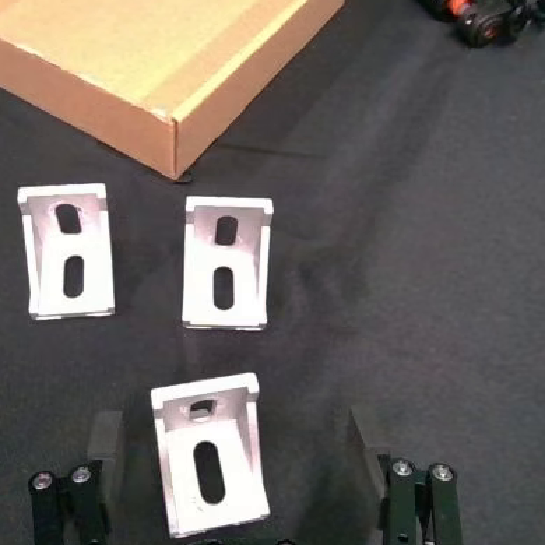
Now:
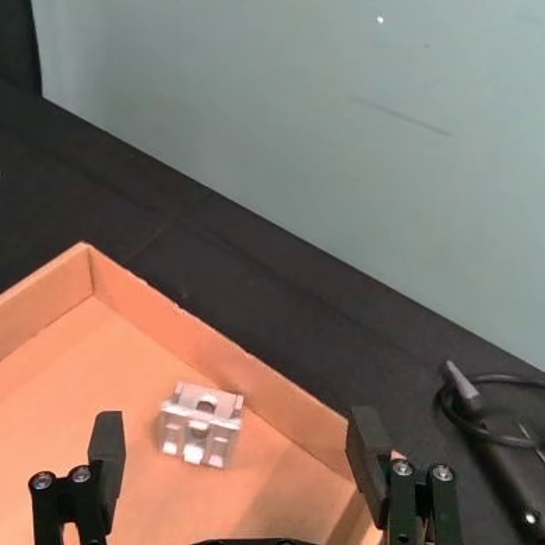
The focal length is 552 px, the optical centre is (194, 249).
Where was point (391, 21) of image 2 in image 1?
out of view
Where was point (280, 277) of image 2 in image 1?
out of view
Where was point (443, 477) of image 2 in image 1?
on the gripper
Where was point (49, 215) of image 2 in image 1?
out of view
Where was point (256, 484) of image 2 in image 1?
out of view
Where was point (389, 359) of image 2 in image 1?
out of view
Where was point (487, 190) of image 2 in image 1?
out of view
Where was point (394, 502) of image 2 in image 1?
on the gripper
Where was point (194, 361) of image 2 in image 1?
out of view
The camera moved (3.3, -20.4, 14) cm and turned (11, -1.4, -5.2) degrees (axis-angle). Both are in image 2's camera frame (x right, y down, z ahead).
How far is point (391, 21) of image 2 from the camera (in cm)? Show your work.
Match in image 1: out of view, so can't triangulate
Depth by eye: about 55.4 cm
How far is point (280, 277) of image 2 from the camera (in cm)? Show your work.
Match in image 1: out of view, so can't triangulate
Depth by eye: about 35.6 cm
